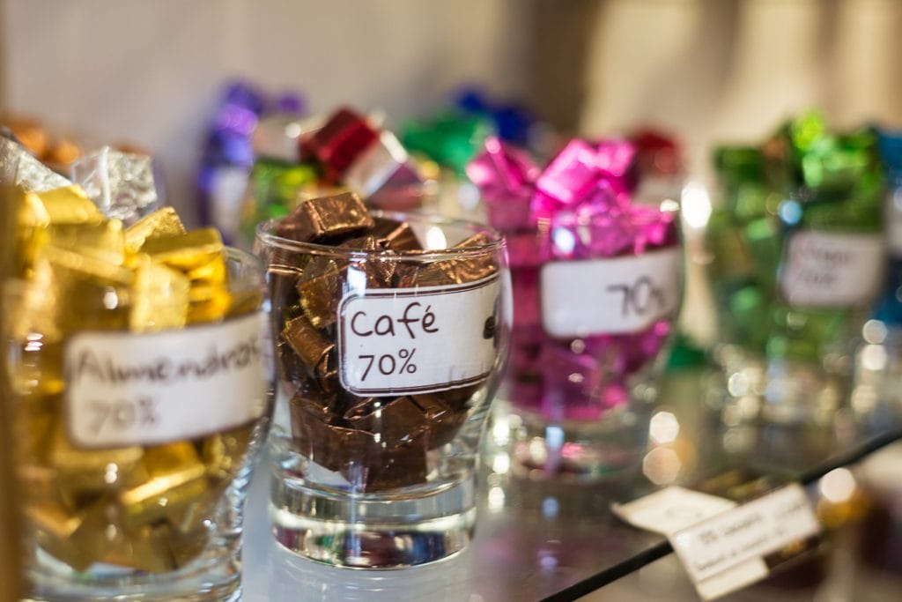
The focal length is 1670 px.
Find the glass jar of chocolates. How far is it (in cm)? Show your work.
Pixel: (381, 377)
Edges: (373, 567), (387, 212)
Apparent span = sqrt((387 - 373)**2 + (567 - 212)**2) = 355 px
True span ~ 9.8 cm
Depth = focal length * true span / apparent span = 1670 * 9.8 / 355 = 46.1 cm
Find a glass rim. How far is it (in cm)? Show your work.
Pixel: (384, 254)
Edges: (256, 239), (503, 237)
Apparent span = sqrt((503 - 256)**2 + (239 - 237)**2) = 247 px
True span ~ 6.9 cm
Depth = focal length * true span / apparent span = 1670 * 6.9 / 247 = 46.7 cm
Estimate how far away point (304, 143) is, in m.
0.606
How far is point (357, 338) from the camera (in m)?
0.443
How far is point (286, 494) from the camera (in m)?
0.481
